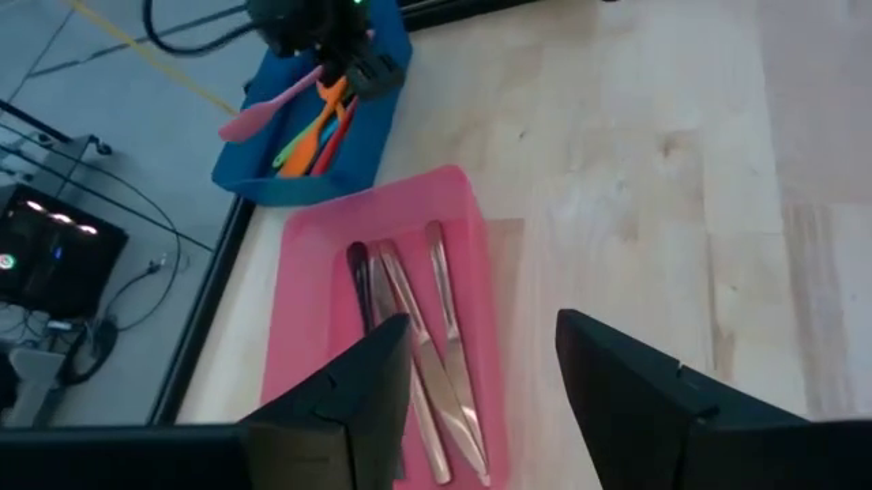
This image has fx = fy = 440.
how far sideways is the pink tray @ (x=316, y=328) from the tool tip
Measure in centimetres. -> left 13cm
gap between jaw tips and the blue tray @ (x=356, y=169)? Measure in centimetres. -> 37cm
From the fingertips, how far forward (along the gripper axis) is the pink tray @ (x=316, y=328)? Measure in centimetres. -> 28cm
